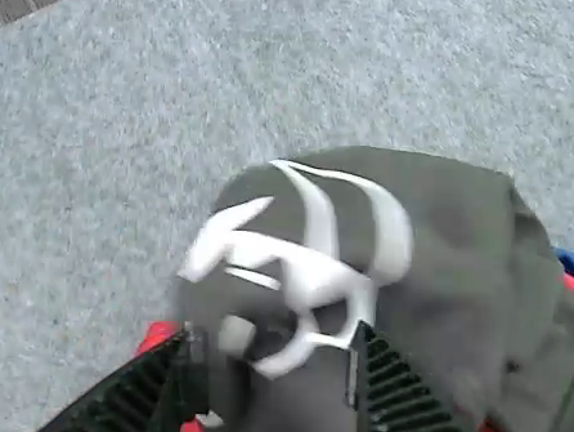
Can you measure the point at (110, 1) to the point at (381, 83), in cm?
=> 15.3 cm
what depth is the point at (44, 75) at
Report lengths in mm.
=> 302 mm
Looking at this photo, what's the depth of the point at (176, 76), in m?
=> 0.309 m
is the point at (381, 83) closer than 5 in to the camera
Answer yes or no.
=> no
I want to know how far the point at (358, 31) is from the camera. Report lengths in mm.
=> 325 mm
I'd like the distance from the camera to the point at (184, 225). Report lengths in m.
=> 0.286 m
